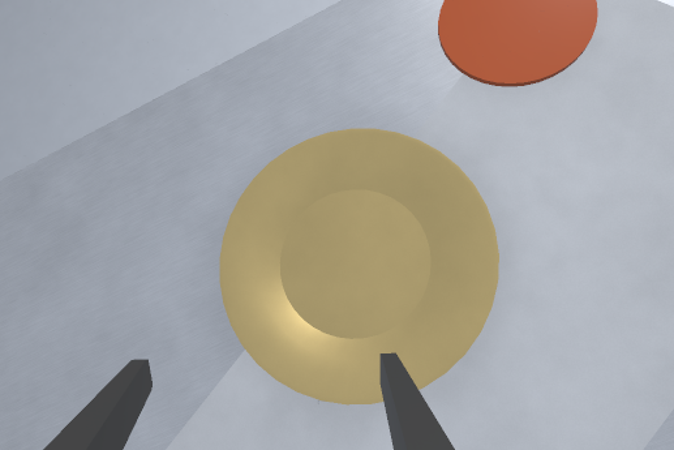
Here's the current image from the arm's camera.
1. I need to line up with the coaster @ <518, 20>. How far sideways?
Close to 0.153 metres right.
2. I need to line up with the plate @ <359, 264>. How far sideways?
Close to 0.046 metres right.
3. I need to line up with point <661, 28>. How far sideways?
Close to 0.235 metres right.
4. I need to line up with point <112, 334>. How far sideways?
Close to 0.128 metres left.
